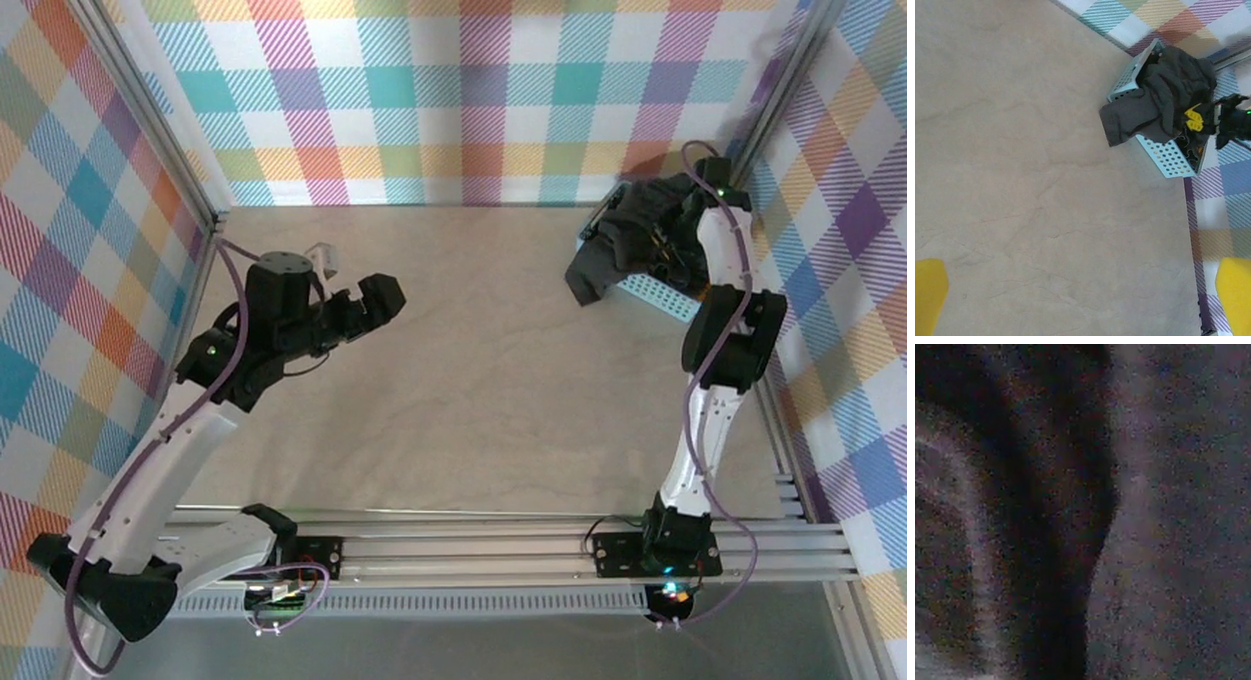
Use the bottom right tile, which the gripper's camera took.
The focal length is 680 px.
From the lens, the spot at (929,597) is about 10.8 centimeters away.
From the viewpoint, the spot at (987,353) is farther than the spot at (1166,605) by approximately 3.8 centimeters.
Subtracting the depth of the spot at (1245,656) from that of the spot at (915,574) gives 4.9 centimeters.
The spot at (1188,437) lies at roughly 5.8 centimeters from the camera.
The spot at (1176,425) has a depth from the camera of 5.8 centimeters.
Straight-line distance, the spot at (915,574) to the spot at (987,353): 3.7 centimeters.
